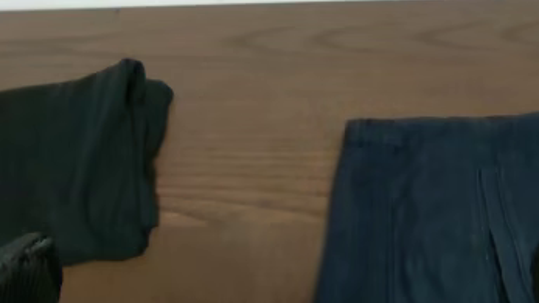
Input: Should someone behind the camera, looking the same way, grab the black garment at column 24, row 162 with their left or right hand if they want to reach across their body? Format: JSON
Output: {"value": "right"}
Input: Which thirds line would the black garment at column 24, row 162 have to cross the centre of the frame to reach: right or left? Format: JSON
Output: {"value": "right"}
